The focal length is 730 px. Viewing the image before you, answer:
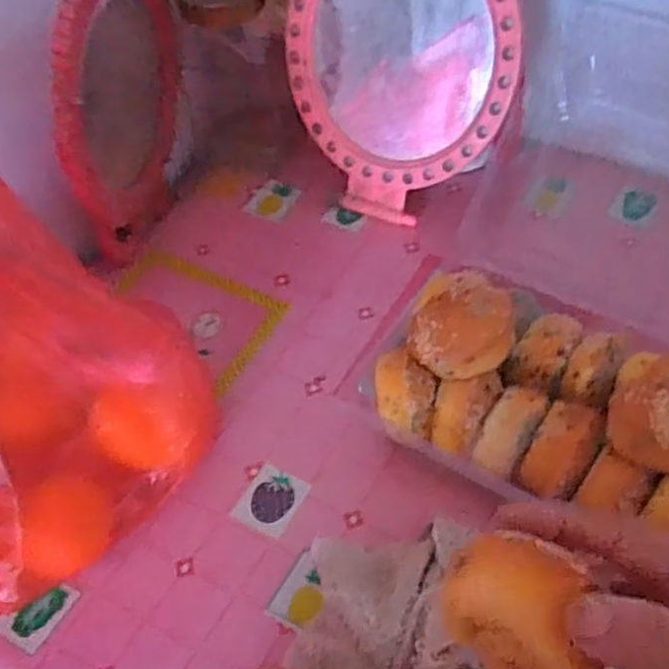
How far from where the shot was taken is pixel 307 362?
53.5 centimetres

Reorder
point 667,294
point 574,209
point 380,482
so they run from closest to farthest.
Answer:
point 380,482, point 667,294, point 574,209

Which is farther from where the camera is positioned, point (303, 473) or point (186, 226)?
point (186, 226)

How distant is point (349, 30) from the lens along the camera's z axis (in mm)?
594

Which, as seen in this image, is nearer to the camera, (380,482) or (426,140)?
(380,482)

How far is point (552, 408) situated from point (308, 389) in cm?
17.3

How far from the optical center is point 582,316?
0.482m

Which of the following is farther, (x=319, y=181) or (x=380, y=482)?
(x=319, y=181)

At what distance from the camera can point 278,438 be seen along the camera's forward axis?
19.44 inches

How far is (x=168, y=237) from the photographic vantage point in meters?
0.630

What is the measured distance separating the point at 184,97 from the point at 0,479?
391mm

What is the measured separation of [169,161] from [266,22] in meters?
0.133

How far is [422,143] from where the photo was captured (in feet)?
1.961

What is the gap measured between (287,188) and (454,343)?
0.285 metres

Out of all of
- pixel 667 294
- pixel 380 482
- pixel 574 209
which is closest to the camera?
pixel 380 482

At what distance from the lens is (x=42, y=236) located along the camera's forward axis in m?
0.388

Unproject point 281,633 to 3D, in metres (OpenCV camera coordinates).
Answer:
(-0.031, 0.173, 0.398)

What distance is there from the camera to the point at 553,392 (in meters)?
0.453

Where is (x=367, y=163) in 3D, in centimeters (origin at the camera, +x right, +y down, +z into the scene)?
(2.7, -12.7, 61.7)

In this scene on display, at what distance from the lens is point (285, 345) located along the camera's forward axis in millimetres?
549

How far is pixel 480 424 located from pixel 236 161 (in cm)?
37.7

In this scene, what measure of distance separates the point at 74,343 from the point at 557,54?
423mm

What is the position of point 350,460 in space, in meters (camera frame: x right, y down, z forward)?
(0.011, 0.085, 0.475)
